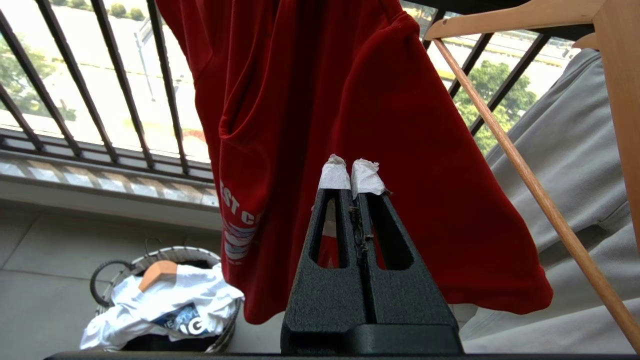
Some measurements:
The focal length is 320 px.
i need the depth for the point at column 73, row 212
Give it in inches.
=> The depth is 51.7 inches.
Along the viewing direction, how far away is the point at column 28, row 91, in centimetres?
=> I'd estimate 100.6 centimetres.
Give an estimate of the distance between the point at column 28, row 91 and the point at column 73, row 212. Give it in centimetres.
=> Best guess: 52.1 centimetres.
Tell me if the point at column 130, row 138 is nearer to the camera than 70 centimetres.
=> No.
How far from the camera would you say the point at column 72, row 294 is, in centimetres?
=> Approximately 116.5 centimetres.
